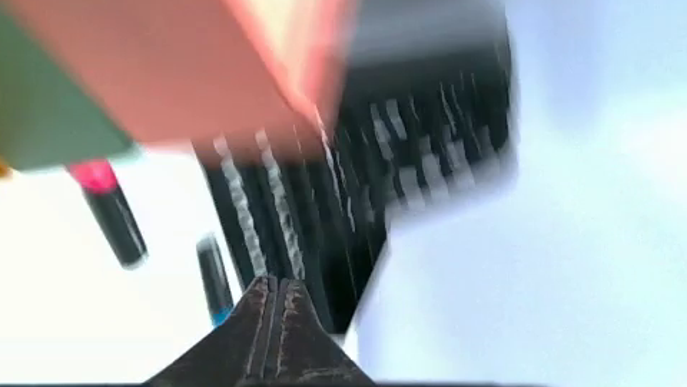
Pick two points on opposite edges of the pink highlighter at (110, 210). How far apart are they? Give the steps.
Actual size: about 2.4 cm
Edges: (96, 218), (126, 202)
Size in pixels = sqrt((126 - 96)^2 + (218 - 202)^2) = 34 px
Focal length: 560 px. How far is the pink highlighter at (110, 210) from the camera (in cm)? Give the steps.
Depth = focal length * actual size / size in pixels = 560 * 2.4 / 34 = 39.5 cm
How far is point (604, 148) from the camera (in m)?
0.845
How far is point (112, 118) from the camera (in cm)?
21.2
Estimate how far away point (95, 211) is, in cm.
40.1
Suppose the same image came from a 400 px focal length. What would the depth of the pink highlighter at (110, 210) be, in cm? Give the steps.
Depth = focal length * actual size / size in pixels = 400 * 2.4 / 34 = 28.2 cm
